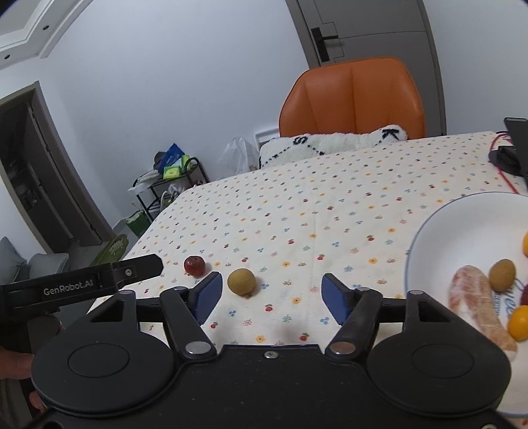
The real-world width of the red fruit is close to 2.7 centimetres.
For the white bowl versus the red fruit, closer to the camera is the white bowl.
